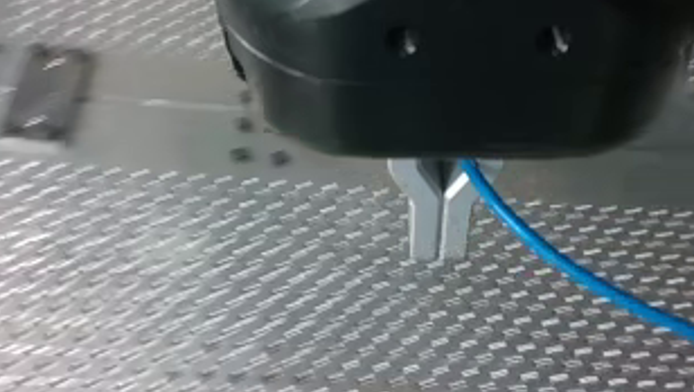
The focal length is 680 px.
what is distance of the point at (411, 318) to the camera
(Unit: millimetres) 469 millimeters.
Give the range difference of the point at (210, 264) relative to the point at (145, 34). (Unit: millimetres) -114 millimeters.
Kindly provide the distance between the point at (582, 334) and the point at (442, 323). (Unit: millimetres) 98 millimeters.
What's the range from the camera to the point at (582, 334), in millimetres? 468 millimeters.
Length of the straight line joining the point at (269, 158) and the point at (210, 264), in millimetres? 99 millimeters.
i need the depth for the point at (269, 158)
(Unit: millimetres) 537 millimeters.
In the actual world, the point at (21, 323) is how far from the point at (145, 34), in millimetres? 265 millimeters.
